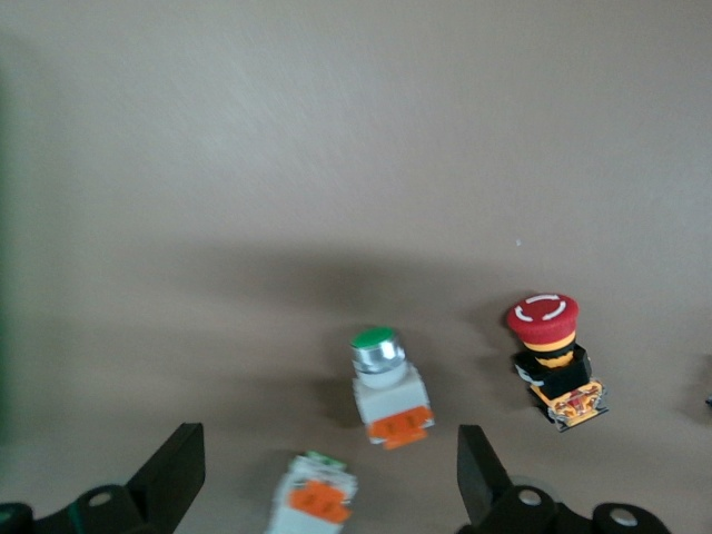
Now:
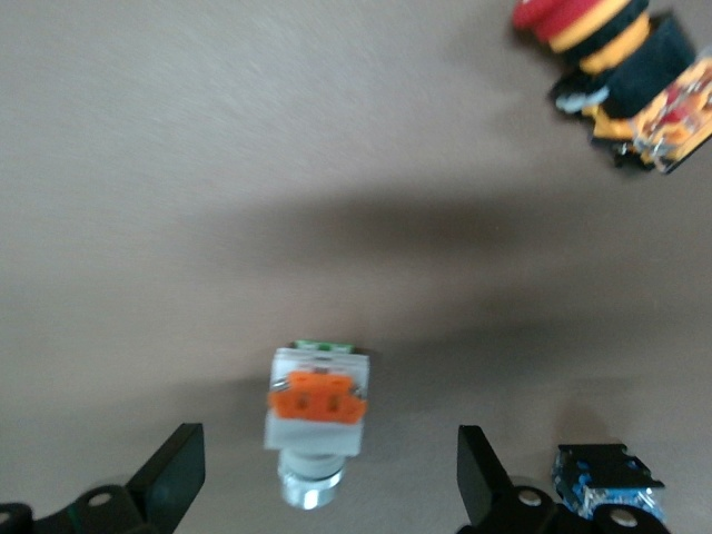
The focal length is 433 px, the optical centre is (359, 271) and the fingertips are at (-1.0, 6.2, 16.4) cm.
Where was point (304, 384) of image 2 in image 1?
[311, 489]
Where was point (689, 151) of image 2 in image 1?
[574, 424]
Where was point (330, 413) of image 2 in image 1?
[325, 512]
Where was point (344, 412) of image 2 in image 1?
[334, 514]
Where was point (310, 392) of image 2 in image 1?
[314, 495]
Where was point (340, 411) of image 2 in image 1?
[332, 512]
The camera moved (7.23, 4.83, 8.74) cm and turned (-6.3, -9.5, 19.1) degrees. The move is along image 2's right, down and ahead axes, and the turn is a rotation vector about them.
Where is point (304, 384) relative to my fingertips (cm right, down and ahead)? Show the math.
In image 1: (311, 489)
Lens distortion: small
With the camera's turn undone = (311, 489) rotated by (6.3, 9.5, -19.1) degrees = (446, 426)
Parallax in x = 446 − 304 = 142 px
Pixels from centre = 446 − 359 = 87 px
Depth = (focal length × move right − pixels from centre × move ahead) / parallax = (433 × 7.23 − 87 × 8.74) / 142 = (3130.59 − 760.38) / 142 = 2370.21 / 142 = 16.7 cm
Right of the camera = (x − centre x) × depth / focal length = (304 − 359) × 16.7 / 433 = -2.1 cm
Down from the camera = (y − centre y) × depth / focal length = (384 − 271) × 16.7 / 433 = 4.4 cm
From the fingertips = (right, down, depth) − fingertips = (-2.1, 4.4, 16.7) − (-1.0, 6.2, 16.4) = (-1.1, -1.8, 0.3) cm
Is that point where the fingertips would close? no
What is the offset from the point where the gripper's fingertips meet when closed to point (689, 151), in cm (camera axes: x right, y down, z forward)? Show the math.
In image 1: (574, 424)
Lens distortion: small
With the camera's turn undone = (574, 424) rotated by (6.3, 9.5, -19.1) degrees = (700, 290)
Parallax in y = 290 − 151 = 139 px
Pixels from centre = 290 − 271 = 19 px
Depth = (focal length × move down − pixels from centre × move ahead) / parallax = (433 × 4.83 − 19 × 8.74) / 139 = (2091.39 − 166.06) / 139 = 1925.33 / 139 = 13.9 cm
Right of the camera = (x − centre x) × depth / focal length = (689 − 359) × 13.9 / 433 = 10.6 cm
Down from the camera = (y − centre y) × depth / focal length = (151 − 271) × 13.9 / 433 = -3.9 cm
From the fingertips = (right, down, depth) − fingertips = (10.6, -3.9, 13.9) − (-1.0, 6.2, 16.4) = (11.6, -10.1, -2.5) cm
Is that point where the fingertips would close? no
